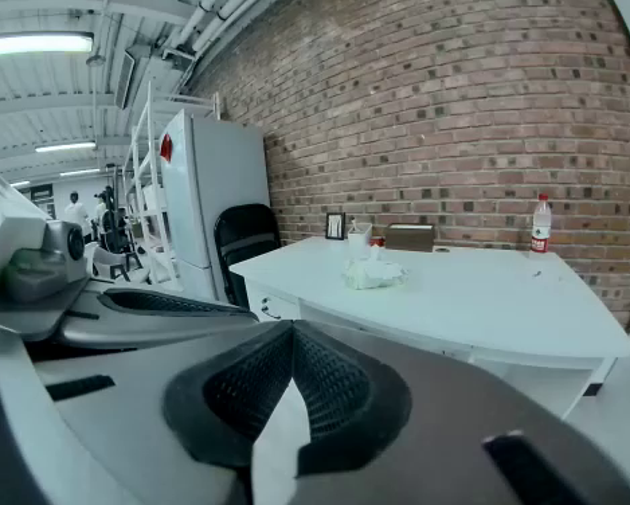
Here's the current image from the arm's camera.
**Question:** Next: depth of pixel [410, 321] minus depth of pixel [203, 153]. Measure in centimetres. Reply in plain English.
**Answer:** Depth difference is -44.9cm.

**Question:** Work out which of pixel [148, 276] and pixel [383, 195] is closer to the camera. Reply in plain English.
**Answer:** It looks like pixel [383, 195] is nearer.

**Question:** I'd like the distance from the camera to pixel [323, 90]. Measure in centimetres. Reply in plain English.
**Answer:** The depth is 90.2cm.

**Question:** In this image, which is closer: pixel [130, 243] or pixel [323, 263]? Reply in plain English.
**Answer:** Closer: pixel [323, 263]

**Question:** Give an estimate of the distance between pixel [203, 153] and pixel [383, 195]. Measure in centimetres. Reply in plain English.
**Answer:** About 92.5cm.

